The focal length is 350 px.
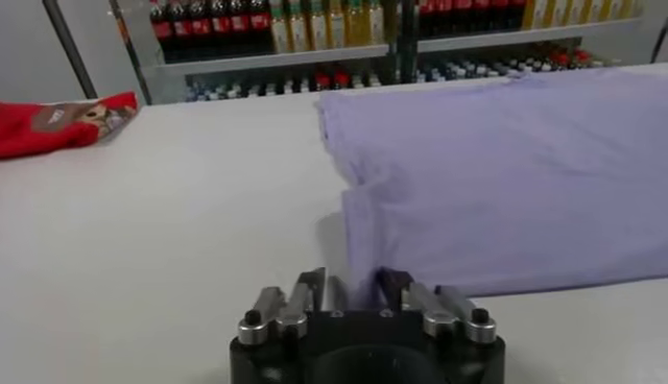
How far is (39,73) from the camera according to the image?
6.222 ft

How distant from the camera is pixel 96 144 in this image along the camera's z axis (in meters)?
0.426

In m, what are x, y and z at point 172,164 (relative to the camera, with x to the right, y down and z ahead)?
(-0.174, -0.036, 0.371)

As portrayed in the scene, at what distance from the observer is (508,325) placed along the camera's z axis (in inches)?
7.98

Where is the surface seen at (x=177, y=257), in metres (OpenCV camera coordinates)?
(-0.119, 0.046, 0.262)

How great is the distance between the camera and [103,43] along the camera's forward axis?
185.2 cm

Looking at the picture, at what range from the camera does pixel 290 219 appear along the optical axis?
28.8 centimetres

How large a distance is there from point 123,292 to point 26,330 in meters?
0.058

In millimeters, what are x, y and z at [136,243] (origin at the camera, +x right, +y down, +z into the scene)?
(-160, 37, 277)

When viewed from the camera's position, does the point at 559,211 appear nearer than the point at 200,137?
Yes

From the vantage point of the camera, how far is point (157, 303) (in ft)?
0.752

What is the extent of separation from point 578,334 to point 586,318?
0.55 inches

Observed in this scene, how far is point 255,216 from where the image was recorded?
0.962 feet

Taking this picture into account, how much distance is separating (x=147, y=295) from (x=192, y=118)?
0.300 meters

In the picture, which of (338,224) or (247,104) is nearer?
(338,224)

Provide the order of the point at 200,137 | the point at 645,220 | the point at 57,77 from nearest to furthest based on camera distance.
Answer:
the point at 645,220 → the point at 200,137 → the point at 57,77

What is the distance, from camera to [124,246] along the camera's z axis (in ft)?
0.900

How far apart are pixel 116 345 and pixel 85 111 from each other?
0.386 metres

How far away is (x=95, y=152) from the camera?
40.7 cm

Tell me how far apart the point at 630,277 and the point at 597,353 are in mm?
71

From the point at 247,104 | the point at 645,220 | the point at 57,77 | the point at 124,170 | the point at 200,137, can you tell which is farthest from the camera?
the point at 57,77

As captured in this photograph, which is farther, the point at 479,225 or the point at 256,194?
the point at 256,194

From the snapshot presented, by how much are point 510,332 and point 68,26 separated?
7.882ft
